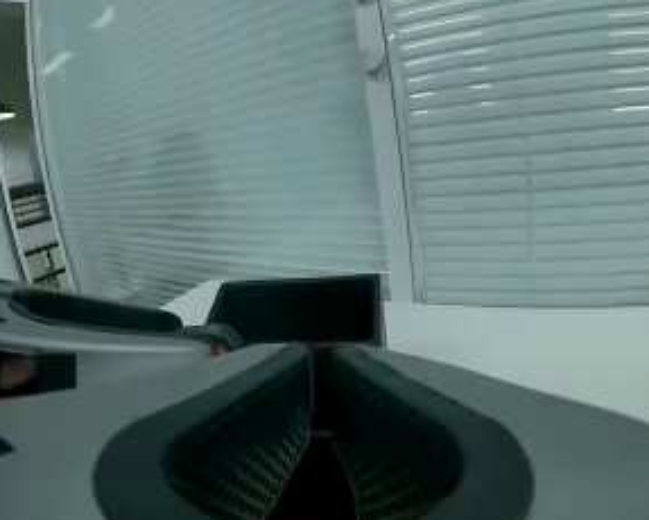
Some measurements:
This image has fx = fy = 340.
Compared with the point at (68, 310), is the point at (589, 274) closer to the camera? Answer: No
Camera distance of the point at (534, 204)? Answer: Approximately 372 mm
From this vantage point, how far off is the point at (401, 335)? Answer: Approximately 419 mm
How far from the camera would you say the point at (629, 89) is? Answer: Approximately 271 mm
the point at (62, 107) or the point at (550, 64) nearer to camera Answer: The point at (550, 64)
